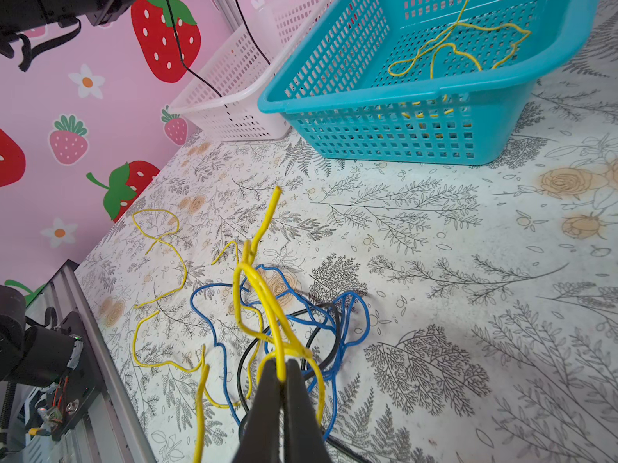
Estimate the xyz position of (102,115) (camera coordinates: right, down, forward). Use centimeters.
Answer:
(-46.8, -24.7, 54.3)

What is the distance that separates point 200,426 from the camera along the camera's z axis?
22.8 centimetres

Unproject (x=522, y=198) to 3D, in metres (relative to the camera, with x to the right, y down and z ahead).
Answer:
(0.169, -0.025, 0.227)

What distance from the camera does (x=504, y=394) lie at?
0.170m

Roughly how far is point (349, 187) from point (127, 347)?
0.341 meters

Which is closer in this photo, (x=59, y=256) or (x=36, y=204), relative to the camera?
(x=36, y=204)

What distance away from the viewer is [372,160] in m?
0.314

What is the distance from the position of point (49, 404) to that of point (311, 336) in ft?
1.183

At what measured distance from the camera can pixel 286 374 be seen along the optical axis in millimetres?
84

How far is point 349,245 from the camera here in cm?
26.9

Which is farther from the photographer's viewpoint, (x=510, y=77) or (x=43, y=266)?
(x=43, y=266)

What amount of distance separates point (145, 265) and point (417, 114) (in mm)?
430

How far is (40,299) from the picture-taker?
1.653 ft

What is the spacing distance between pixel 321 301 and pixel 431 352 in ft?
0.308

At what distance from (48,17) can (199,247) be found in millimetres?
281

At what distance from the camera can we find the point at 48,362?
1.000 ft

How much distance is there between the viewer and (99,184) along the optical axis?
567 mm

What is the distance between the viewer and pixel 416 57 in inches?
14.36

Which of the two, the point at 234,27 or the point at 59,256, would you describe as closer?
the point at 59,256

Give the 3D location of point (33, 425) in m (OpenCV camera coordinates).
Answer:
(-0.337, 0.223, 0.292)

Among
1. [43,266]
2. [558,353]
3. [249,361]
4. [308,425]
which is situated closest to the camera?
[308,425]

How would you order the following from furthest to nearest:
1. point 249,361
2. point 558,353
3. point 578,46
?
point 249,361 → point 558,353 → point 578,46

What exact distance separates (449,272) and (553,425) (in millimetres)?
94
